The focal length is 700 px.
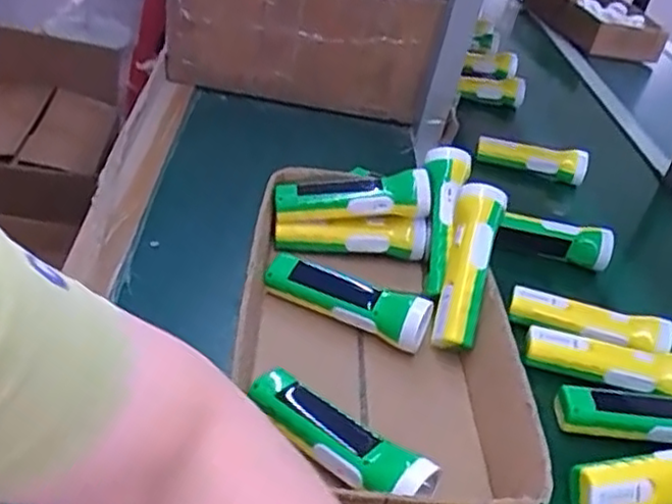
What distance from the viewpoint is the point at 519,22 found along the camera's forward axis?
7.056 ft

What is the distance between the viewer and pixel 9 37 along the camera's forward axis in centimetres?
198.3

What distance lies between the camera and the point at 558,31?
1.873 meters

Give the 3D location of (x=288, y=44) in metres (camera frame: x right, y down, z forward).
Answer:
(-0.073, -0.317, 1.069)

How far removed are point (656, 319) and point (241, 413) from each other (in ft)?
1.823

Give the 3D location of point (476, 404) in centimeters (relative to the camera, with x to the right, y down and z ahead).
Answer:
(12.5, 13.5, 61.9)

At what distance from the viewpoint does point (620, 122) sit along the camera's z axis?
1.560 m

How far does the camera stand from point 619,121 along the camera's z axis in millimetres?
1561

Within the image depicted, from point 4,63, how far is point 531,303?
1.840 meters

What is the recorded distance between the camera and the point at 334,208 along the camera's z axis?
759 mm

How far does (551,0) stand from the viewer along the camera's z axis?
199.7 centimetres

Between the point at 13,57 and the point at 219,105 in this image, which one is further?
the point at 13,57

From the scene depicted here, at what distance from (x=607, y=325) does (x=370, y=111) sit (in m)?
0.549

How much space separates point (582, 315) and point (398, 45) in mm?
531

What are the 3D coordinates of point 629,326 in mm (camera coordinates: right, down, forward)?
(314, 80, 743)

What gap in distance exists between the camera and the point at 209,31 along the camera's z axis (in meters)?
1.065

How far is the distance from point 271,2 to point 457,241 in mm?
532

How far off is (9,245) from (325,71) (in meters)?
0.871

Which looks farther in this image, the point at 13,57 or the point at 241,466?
the point at 13,57

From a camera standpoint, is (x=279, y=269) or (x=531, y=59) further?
(x=531, y=59)

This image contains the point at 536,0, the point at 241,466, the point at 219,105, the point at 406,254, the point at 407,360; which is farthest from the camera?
the point at 536,0

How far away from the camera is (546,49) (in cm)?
191.9

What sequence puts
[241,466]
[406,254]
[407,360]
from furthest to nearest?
[406,254], [407,360], [241,466]
